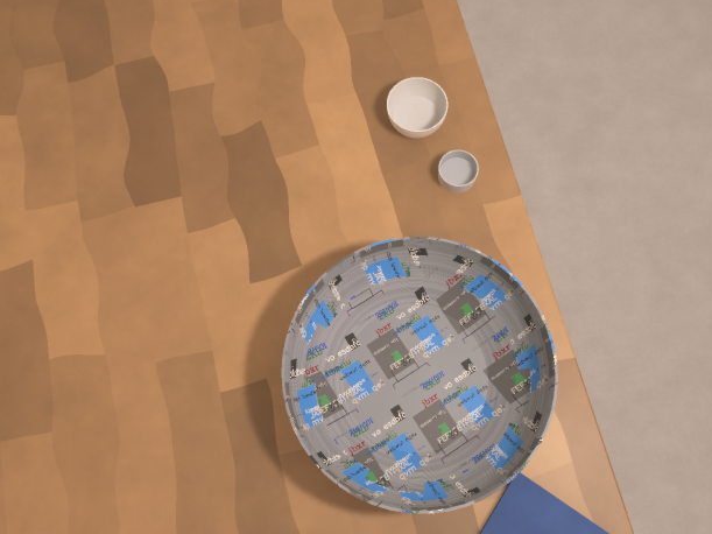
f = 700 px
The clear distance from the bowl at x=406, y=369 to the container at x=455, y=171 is 81 mm.
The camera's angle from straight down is 17 deg.
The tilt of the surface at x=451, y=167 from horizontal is 1 deg.
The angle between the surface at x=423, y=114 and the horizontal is 0 deg.
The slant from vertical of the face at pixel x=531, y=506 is 90 deg.
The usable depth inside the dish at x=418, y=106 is 24 mm.
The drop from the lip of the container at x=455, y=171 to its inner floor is 13 mm.
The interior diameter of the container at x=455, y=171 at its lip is 36 mm.
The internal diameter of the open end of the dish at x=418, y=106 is 57 mm.
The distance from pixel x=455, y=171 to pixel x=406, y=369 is 198 mm.
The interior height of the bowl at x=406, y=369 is 66 mm.
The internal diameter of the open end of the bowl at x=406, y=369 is 218 mm.
